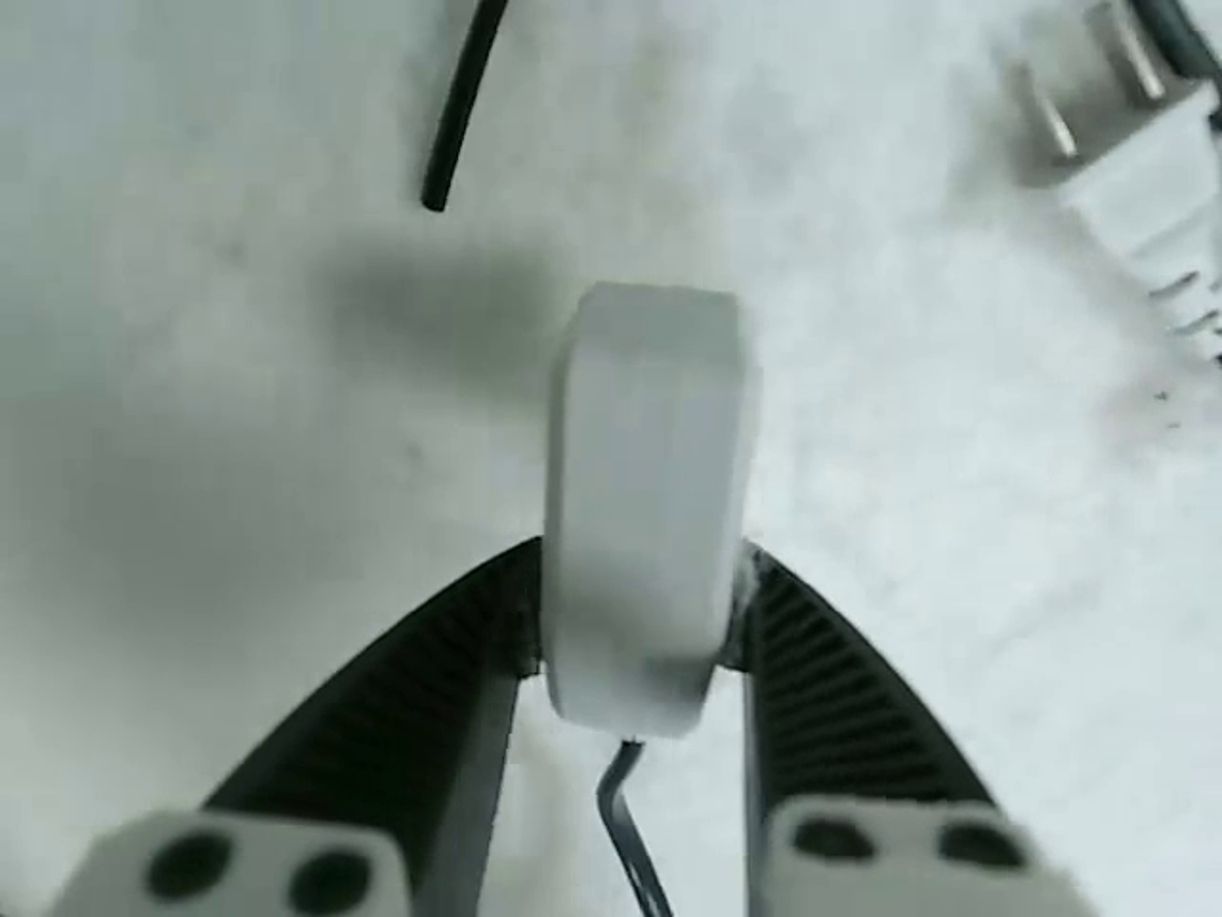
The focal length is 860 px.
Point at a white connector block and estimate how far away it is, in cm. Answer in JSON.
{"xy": [650, 480], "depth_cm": 10.0}
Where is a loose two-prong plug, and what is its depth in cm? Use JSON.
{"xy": [1127, 172], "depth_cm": 11.5}
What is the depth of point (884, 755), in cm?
8.9
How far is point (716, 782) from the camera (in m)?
0.17
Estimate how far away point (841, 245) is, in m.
0.13
